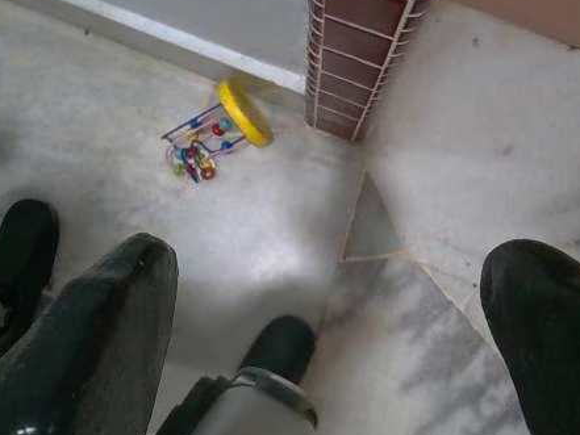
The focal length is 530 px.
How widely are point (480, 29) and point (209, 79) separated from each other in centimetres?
34.5

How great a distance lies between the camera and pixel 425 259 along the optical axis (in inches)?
25.94

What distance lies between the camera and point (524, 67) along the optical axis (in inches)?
26.28

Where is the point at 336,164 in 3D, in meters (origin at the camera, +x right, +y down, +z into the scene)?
(0.056, -0.065, 0.667)

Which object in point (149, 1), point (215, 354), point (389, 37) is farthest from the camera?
point (215, 354)

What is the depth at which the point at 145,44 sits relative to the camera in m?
0.632

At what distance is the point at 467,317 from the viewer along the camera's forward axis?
65.4 cm

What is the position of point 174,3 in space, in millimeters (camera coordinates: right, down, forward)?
(-111, -205, 509)

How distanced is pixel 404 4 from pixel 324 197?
39.3 centimetres

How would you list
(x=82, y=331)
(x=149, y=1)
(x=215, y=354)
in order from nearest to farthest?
(x=82, y=331), (x=149, y=1), (x=215, y=354)

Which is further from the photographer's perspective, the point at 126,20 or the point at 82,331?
the point at 126,20

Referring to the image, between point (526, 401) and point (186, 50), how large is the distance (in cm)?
57.5

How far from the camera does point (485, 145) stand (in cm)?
66.5

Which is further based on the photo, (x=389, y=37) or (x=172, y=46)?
(x=172, y=46)

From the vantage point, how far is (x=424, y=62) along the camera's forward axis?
2.198 ft

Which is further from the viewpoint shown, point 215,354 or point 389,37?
point 215,354

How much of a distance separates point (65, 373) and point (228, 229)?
0.608 meters

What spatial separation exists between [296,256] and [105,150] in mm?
277

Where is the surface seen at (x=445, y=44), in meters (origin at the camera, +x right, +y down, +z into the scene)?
(0.193, -0.217, 0.670)

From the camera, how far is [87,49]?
682 millimetres

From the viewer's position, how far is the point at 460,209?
662mm

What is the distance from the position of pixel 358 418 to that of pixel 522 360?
0.603 m

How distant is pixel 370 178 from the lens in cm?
66.5
